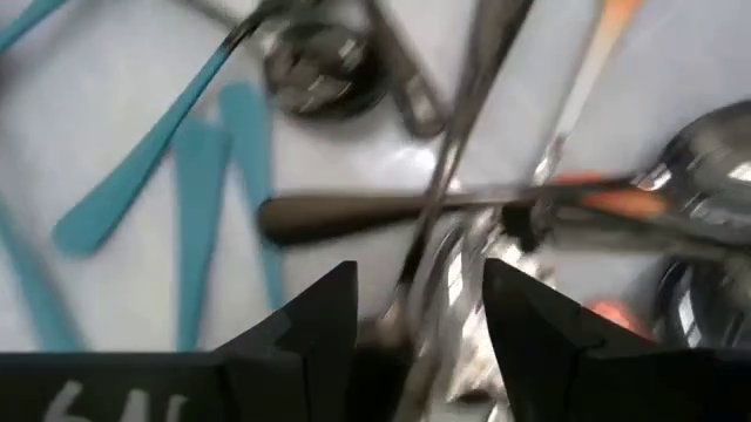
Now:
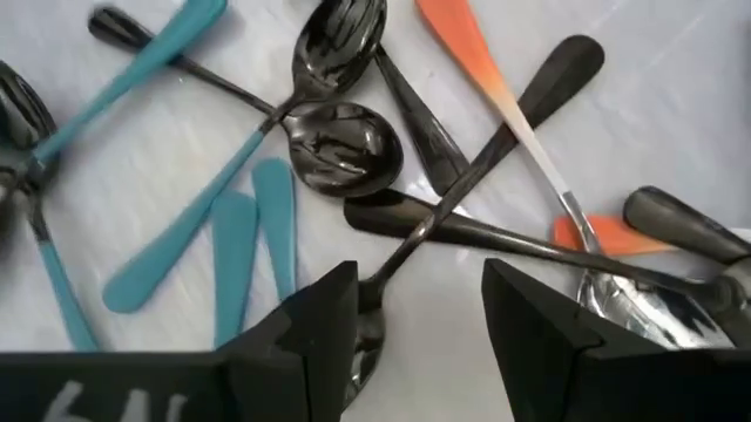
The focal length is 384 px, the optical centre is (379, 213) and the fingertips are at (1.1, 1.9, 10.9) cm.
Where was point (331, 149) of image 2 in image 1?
[306, 68]
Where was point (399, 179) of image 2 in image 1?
[378, 111]
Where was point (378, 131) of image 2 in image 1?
[354, 49]
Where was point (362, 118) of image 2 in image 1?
[338, 34]
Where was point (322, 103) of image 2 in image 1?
[294, 17]
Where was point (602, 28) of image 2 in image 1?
out of view
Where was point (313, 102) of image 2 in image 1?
[285, 15]
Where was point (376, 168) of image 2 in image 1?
[355, 87]
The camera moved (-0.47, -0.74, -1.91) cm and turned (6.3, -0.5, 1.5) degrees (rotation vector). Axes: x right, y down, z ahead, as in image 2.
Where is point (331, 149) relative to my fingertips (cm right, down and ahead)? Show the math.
Match in image 1: (306, 68)
Lens distortion: small
With the camera's turn undone = (306, 68) rotated by (-6.3, 0.5, -1.5) degrees = (309, 117)
Disparity in y = 117 - 149 = -32 px
Pixels from centre = 117 - 213 = -96 px
Depth = (focal length * move down - pixels from centre * move ahead) / disparity = (384 * (-0.74) - (-96) * (-1.91)) / (-32) = (-284.16 - 183.36) / (-32) = -467.52 / (-32) = 14.6 cm
Right of the camera = (x - centre x) * depth / focal length = (331 - 379) * 14.6 / 384 = -1.8 cm
Down from the camera = (y - centre y) * depth / focal length = (149 - 213) * 14.6 / 384 = -2.4 cm
Offset = (right, down, depth) - fingertips = (-1.8, -2.4, 14.6) - (1.1, 1.9, 10.9) = (-2.9, -4.3, 3.7) cm
Is that point where the fingertips would close? no
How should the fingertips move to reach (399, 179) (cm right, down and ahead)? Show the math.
Match in image 1: (378, 111)
Lens distortion: small
With the camera's turn undone = (378, 111) rotated by (-6.3, 0.5, -1.5) degrees = (379, 155)
Disparity in y = 155 - 179 = -24 px
Pixels from centre = 155 - 213 = -58 px
Depth = (focal length * move down - pixels from centre * move ahead) / disparity = (384 * (-0.74) - (-58) * (-1.91)) / (-24) = (-284.16 - 110.78) / (-24) = -394.94 / (-24) = 16.5 cm
Right of the camera = (x - centre x) * depth / focal length = (399 - 379) * 16.5 / 384 = 0.9 cm
Down from the camera = (y - centre y) * depth / focal length = (179 - 213) * 16.5 / 384 = -1.5 cm
Offset = (right, down, depth) - fingertips = (0.9, -1.5, 16.5) - (1.1, 1.9, 10.9) = (-0.2, -3.4, 5.6) cm
Is that point where the fingertips would close? no
